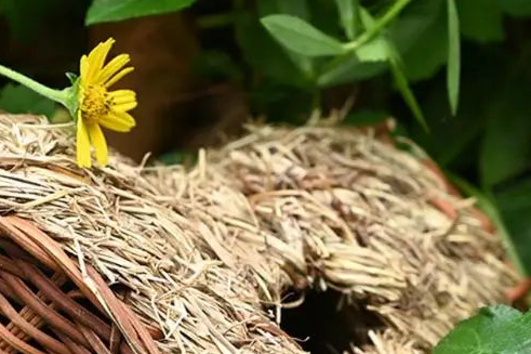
Operator: I need the length of the yellow daisy flower near x=102, y=103.
Robot: About 3.3 centimetres
